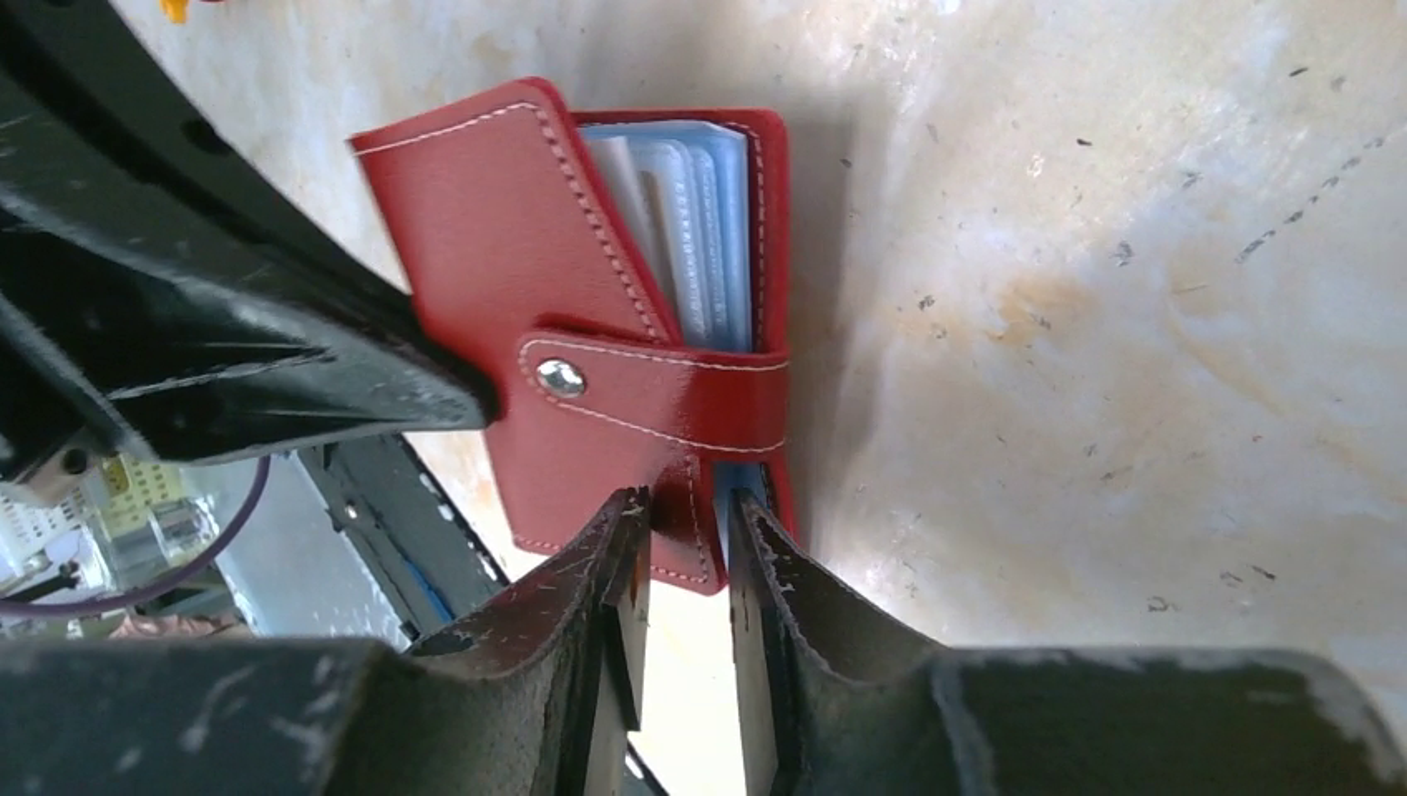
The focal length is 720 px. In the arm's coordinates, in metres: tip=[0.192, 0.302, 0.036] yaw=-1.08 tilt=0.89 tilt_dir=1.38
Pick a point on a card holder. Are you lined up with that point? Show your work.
Card holder: at (535, 291)
Spot straight below the gripper: (684, 501)
Error right in the image ≈ -0.023 m
Error up in the image ≈ 0.043 m
Image right, in the arm's axes = (cos(yaw), sin(yaw)) = (cos(-1.08), sin(-1.08)) = (0.471, -0.882)
Image up, in the arm's axes = (-sin(yaw), cos(yaw)) = (0.882, 0.471)
Move = error right × image right + error up × image up = -0.023 × (0.471, -0.882) + 0.043 × (0.882, 0.471) = (0.027, 0.041) m
Target = tip + move = (0.192, 0.302) + (0.027, 0.041) = (0.219, 0.343) m
Distance to move = √(0.027² + 0.041²) = 0.049 m
Lined up (within 0.02 m)? 0.049 ≥ 0.02, so no
